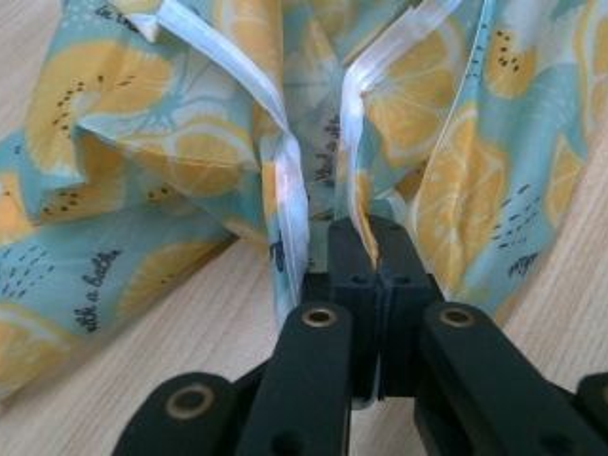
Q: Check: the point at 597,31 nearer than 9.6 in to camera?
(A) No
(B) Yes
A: B
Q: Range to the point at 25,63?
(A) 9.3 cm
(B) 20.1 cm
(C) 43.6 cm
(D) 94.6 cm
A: B
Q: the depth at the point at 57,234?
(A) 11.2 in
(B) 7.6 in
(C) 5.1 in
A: C
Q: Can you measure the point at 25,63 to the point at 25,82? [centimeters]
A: 1.3 cm
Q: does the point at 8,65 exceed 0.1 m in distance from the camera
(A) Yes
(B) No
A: A
